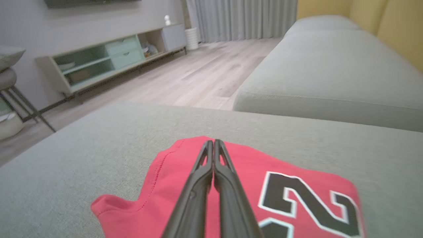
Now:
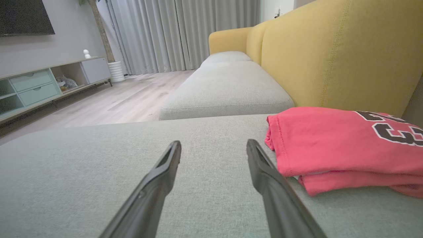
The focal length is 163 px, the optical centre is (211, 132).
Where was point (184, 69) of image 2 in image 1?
[260, 37]
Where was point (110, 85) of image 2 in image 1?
[185, 53]
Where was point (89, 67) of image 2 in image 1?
[169, 34]
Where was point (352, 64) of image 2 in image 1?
out of view
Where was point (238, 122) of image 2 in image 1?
[383, 148]
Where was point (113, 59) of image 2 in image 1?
[190, 26]
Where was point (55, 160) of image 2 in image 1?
[130, 153]
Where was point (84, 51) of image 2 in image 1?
[165, 17]
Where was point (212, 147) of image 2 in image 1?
hidden
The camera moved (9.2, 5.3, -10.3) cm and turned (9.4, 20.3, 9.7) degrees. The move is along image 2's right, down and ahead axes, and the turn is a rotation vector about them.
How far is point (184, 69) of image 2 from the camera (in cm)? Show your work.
Match in image 1: (260, 37)
Lens distortion: small
With the camera's turn undone = (260, 37) rotated by (-9.4, -20.3, -9.7) degrees = (187, 70)
Parallax in x = 187 − 184 = 3 px, too small to triangulate
Depth ≈ 365.1 cm
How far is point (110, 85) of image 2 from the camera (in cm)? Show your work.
Match in image 1: (185, 53)
Lens distortion: small
With the camera's turn undone = (185, 53) rotated by (-9.4, -20.3, -9.7) degrees = (111, 86)
Parallax in x = 111 − 110 = 1 px, too small to triangulate
Depth ≈ 295.5 cm
